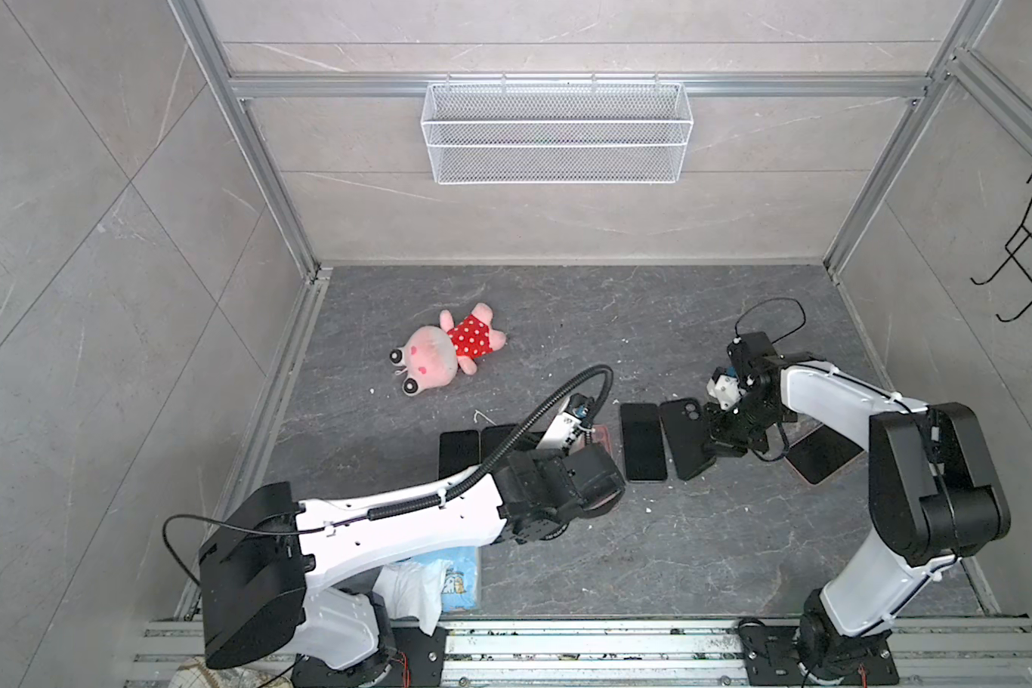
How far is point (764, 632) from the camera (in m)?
0.77
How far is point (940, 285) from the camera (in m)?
0.97
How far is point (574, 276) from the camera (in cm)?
121.6
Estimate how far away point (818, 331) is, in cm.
112.6
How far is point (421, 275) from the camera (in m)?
1.22
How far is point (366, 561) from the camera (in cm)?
45.8
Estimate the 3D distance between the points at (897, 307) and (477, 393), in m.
0.83
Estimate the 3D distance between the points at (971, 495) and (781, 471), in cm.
45.5
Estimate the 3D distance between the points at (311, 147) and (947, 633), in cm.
129.8
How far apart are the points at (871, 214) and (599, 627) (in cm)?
95.2
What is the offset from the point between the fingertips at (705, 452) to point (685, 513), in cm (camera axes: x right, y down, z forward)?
-4.6, 8.5, -5.0
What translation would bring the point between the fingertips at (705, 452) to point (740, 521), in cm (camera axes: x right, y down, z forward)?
4.1, 9.5, -5.5
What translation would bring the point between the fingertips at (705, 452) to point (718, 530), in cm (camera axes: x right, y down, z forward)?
0.3, 10.6, -6.4
